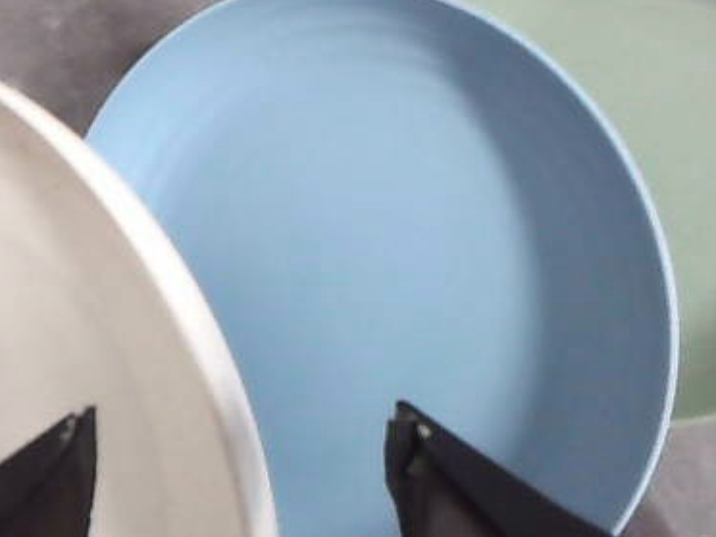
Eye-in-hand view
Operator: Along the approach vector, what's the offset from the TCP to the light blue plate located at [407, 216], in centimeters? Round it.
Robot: I'd say 14 cm.
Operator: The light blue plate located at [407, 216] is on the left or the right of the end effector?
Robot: Right, that's it.
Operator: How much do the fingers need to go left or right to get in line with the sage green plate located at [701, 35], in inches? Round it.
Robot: 7 in right, roughly.
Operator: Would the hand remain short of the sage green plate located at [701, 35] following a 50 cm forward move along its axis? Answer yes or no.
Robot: no
